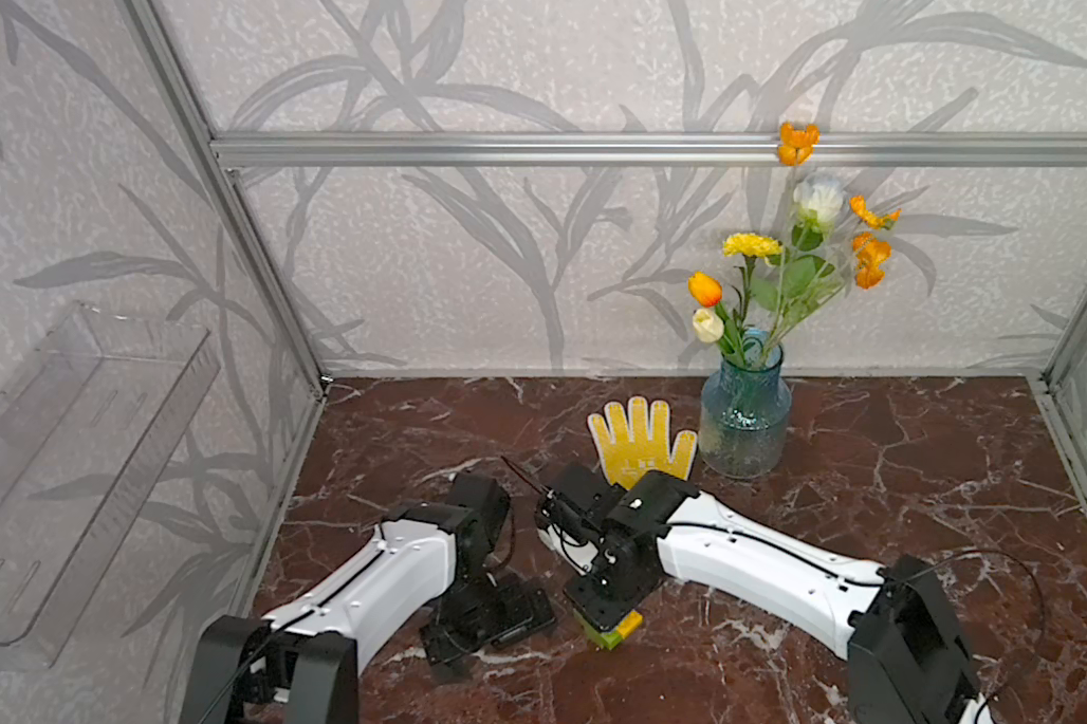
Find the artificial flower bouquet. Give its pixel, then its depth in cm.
(780, 288), 96.8 cm
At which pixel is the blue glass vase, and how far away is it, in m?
(747, 402), 1.056 m
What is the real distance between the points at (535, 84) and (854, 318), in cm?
58.2
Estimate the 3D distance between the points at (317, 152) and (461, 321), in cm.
32.3
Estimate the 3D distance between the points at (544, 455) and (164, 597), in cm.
49.9
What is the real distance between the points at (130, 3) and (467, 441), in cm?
63.2
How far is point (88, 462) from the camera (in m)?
0.789
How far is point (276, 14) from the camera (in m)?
0.856
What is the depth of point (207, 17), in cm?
85.4
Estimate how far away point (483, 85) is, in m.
0.922
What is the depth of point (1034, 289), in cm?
116.1
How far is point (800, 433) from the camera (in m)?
1.163
